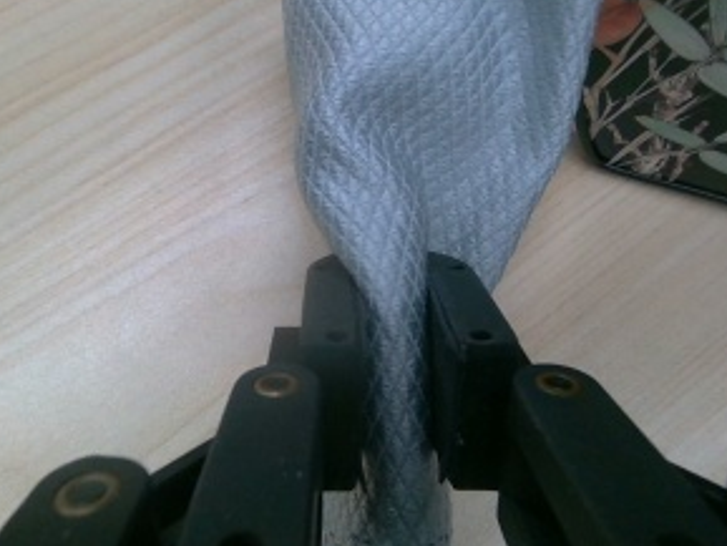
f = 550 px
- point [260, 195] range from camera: 143 mm
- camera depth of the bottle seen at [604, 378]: no bottle in view
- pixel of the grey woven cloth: [436, 124]
